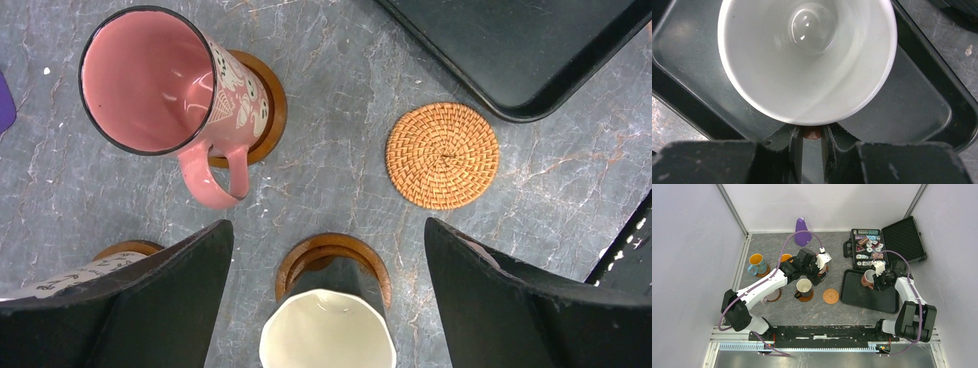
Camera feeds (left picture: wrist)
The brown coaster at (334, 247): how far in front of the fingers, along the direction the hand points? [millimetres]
approximately 70 mm
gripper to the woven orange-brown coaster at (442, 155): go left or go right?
right
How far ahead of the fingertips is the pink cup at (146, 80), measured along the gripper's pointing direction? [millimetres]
approximately 134 mm
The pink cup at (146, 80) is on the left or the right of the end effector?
left
